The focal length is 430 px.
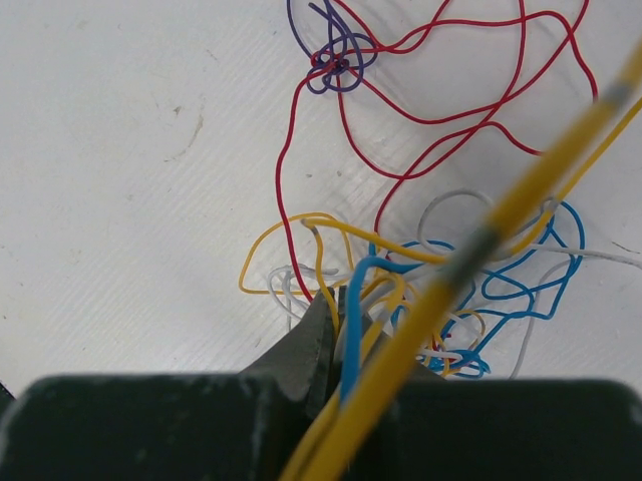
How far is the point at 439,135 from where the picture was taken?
8.55 inches

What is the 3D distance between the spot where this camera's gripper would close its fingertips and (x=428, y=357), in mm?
103

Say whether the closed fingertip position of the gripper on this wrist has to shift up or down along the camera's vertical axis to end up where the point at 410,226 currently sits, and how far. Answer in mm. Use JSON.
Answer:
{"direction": "up", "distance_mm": 26}

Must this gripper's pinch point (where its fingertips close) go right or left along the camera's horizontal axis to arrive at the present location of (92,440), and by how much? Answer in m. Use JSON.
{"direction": "left", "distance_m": 0.022}

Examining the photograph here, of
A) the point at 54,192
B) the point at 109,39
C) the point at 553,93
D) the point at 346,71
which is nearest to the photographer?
the point at 553,93

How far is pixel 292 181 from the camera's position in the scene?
0.786 ft

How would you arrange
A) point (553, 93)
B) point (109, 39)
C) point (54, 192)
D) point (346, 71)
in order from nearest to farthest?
point (553, 93)
point (346, 71)
point (109, 39)
point (54, 192)

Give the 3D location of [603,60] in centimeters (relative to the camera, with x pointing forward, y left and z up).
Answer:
(19.5, -13.1, 8.4)

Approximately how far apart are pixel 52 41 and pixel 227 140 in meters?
0.127

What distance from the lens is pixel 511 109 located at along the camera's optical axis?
207 mm

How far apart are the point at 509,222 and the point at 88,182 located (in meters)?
0.246

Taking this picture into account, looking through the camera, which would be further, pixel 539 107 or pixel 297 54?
pixel 297 54

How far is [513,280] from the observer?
0.217 meters

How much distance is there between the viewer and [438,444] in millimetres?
30

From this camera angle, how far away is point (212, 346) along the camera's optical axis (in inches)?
10.46

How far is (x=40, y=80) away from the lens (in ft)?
0.891

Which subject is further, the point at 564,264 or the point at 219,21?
the point at 219,21

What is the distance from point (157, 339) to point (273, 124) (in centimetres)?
15.1

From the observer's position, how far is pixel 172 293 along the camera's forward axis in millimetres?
268

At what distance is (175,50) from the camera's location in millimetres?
247

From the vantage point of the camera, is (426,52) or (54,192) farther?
(54,192)

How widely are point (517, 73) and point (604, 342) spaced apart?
0.461 ft

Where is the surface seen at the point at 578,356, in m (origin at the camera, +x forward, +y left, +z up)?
(0.213, -0.131, -0.059)

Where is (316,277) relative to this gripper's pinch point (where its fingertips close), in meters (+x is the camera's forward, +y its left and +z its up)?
(0.092, 0.008, -0.001)

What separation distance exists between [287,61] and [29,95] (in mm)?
168

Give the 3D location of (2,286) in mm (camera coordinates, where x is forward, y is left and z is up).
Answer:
(300, 215, -31)

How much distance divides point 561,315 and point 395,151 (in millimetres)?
119
